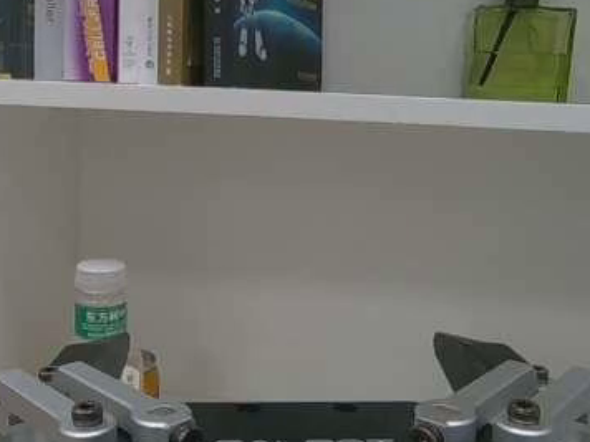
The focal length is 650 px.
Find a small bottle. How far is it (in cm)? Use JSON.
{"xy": [532, 37], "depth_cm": 58.3}
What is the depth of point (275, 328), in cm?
69.0
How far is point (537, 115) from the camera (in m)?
0.365
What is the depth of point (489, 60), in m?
0.591
